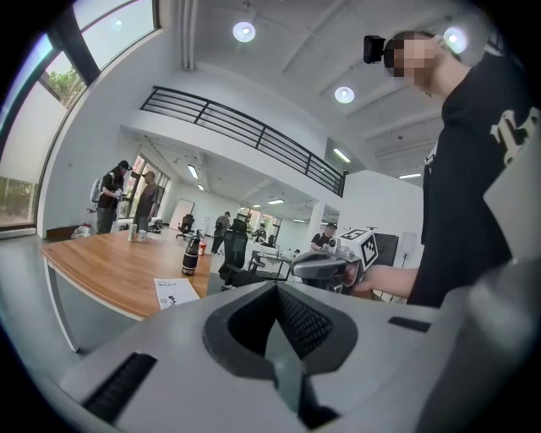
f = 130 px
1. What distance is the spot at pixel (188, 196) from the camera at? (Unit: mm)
It's 5834 mm away.
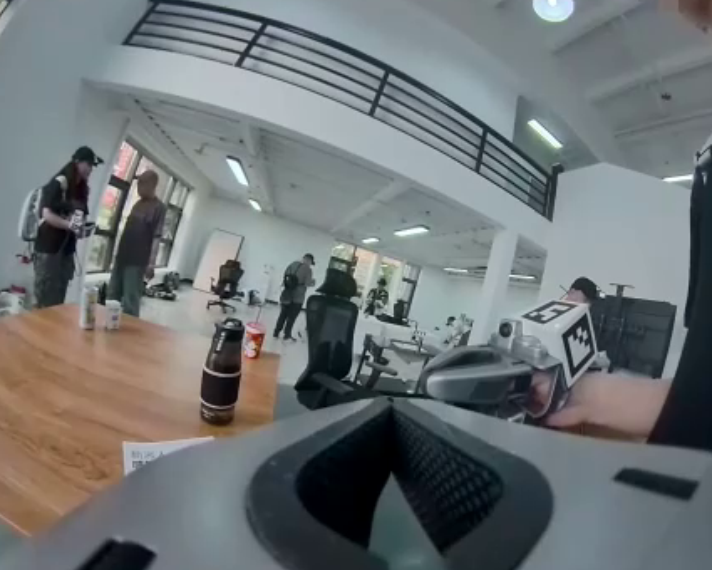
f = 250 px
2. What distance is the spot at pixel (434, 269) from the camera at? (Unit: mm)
It's 5688 mm away.
